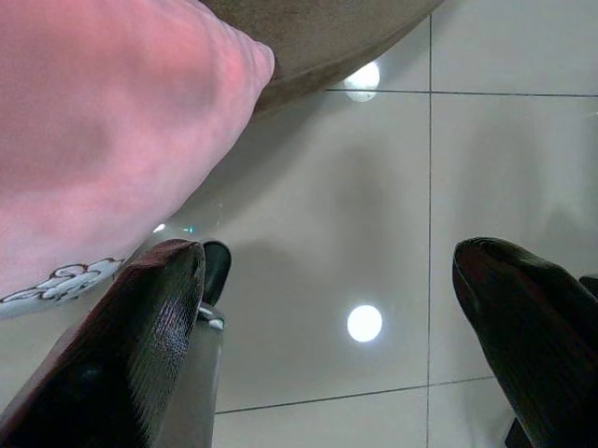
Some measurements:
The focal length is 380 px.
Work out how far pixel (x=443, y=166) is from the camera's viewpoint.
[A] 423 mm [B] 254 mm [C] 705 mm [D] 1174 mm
C
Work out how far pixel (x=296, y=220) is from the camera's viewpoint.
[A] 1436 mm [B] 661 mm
B
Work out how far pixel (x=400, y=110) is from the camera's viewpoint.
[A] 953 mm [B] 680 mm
B
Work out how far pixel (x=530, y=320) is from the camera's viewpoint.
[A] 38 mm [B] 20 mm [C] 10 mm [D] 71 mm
D
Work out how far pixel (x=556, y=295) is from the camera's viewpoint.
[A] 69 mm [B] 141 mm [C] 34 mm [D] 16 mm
A
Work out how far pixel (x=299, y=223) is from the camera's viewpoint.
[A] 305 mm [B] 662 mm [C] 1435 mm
B
